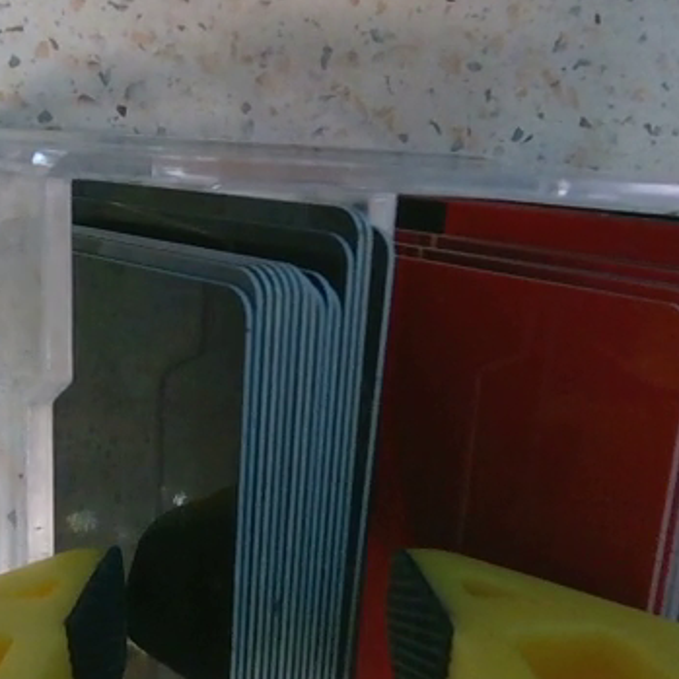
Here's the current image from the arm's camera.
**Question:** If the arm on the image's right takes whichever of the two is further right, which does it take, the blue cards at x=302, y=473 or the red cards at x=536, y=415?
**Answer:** the red cards

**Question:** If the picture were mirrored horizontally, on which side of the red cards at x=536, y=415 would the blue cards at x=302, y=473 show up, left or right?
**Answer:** right

